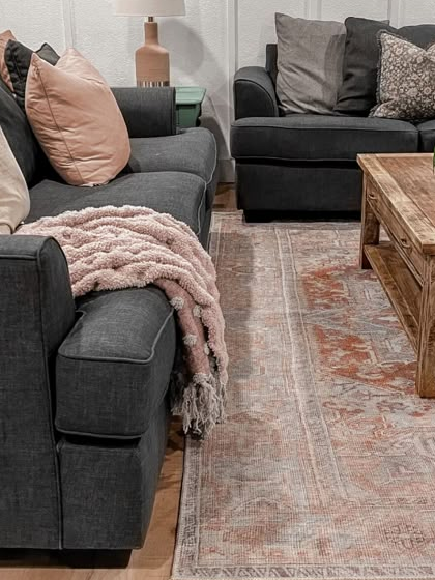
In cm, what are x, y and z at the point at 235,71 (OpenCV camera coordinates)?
(11, -125, 534)

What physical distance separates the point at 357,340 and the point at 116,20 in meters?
3.01

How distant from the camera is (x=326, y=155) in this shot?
173 inches

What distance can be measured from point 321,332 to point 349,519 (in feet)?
3.93

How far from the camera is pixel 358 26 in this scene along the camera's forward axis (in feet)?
16.1

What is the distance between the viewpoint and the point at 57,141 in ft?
10.7

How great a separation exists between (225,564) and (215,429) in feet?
2.04

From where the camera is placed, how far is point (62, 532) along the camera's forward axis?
5.99 feet

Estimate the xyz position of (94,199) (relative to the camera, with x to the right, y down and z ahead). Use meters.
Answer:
(-0.39, -0.29, 2.97)

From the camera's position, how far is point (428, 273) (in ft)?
8.34

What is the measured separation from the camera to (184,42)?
5.37 m

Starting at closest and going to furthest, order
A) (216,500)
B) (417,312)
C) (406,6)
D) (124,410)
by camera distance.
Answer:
(124,410) → (216,500) → (417,312) → (406,6)

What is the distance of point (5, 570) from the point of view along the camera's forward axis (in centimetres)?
188

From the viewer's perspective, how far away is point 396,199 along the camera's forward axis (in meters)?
3.06

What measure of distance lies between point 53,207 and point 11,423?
4.16 feet

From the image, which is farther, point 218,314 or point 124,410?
point 218,314

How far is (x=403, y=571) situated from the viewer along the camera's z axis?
183 cm

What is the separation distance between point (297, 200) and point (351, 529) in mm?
2695

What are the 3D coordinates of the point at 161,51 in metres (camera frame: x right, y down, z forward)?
(-0.29, -1.25, 4.89)

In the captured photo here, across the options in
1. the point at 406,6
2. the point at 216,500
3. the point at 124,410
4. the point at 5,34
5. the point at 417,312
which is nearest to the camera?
the point at 124,410

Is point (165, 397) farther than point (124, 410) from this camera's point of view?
Yes

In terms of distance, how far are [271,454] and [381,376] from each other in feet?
2.05

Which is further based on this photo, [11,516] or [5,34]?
[5,34]
